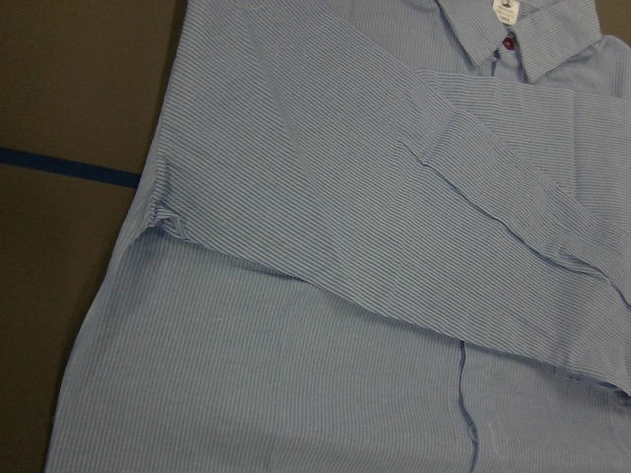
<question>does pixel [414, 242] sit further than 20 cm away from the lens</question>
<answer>Yes</answer>
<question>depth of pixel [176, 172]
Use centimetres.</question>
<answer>30.5</answer>
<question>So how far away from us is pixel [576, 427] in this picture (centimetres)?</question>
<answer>35.6</answer>
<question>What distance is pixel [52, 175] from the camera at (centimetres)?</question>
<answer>28.2</answer>
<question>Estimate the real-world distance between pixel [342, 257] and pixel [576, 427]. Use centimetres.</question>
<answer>22.9</answer>
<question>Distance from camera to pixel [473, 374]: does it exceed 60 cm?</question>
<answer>No</answer>
